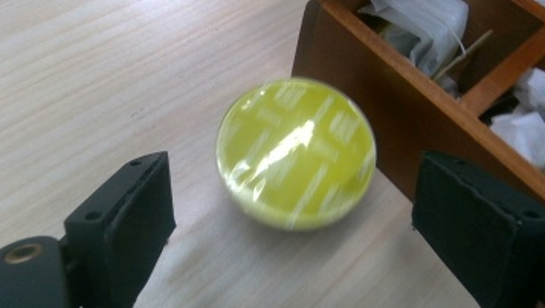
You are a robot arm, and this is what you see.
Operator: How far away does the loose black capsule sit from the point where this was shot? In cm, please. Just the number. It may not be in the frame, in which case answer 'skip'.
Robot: skip
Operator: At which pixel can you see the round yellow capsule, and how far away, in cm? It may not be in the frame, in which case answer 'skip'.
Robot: 296,153, 10.8 centimeters
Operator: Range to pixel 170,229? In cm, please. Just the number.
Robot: 9.5
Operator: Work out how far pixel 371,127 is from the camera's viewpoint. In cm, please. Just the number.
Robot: 13.6
